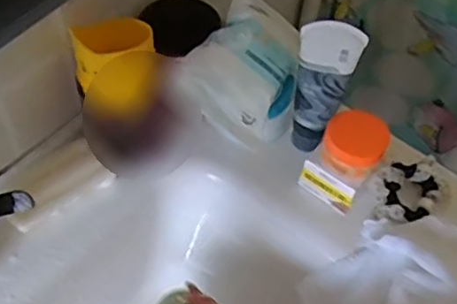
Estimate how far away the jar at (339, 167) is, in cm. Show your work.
Edges: (372, 114), (320, 198)
Real span ~ 9.9 cm
Span in the image = sqrt((372 - 320)**2 + (198 - 114)**2) = 99 px
Focal length ~ 620 px
Depth = focal length * real span / span in the image = 620 * 9.9 / 99 = 62.0 cm
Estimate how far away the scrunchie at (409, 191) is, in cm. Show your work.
Edges: (374, 191), (447, 191)
Real span ~ 7.4 cm
Span in the image = 447 - 374 = 73 px
Depth = focal length * real span / span in the image = 620 * 7.4 / 73 = 62.8 cm
